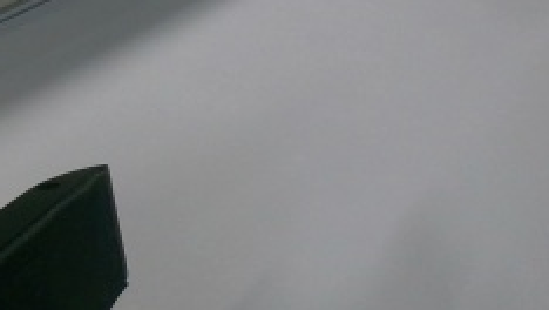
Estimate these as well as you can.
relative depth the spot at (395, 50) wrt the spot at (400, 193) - 0.046 m
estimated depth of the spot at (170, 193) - 0.159 m
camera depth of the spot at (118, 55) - 0.199 m
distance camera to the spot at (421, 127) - 0.179 m
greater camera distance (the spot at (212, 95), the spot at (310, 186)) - the spot at (212, 95)
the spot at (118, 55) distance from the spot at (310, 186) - 0.092 m
